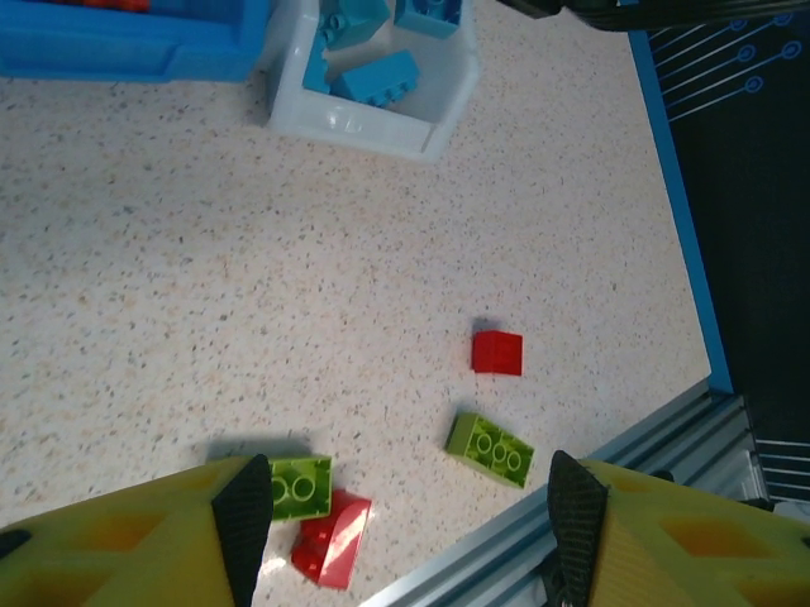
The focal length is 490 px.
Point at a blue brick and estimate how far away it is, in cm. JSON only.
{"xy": [432, 18], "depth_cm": 30.0}
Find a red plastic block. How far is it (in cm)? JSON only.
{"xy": [327, 544], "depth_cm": 26.2}
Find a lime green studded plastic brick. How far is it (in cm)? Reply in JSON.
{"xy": [479, 443], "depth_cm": 35.2}
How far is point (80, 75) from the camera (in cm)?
23.1
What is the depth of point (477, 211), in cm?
40.2
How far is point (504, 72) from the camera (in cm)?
44.8
